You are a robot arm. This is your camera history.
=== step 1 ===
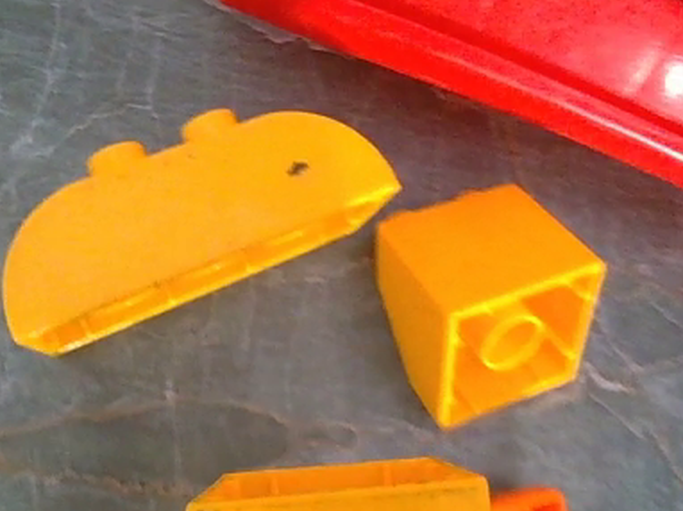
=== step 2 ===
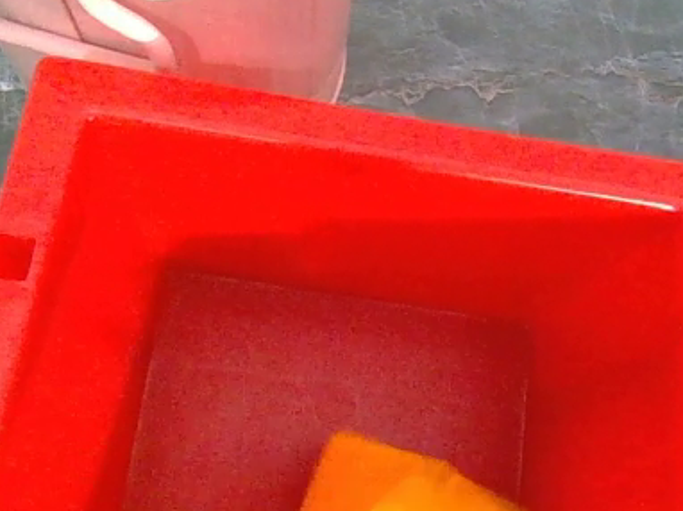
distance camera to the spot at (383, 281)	16.9 centimetres
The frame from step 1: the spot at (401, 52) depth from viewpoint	12.4 centimetres
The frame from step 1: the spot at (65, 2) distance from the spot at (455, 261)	9.1 centimetres
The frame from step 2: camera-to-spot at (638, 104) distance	21.6 centimetres
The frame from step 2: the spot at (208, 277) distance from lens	18.3 centimetres
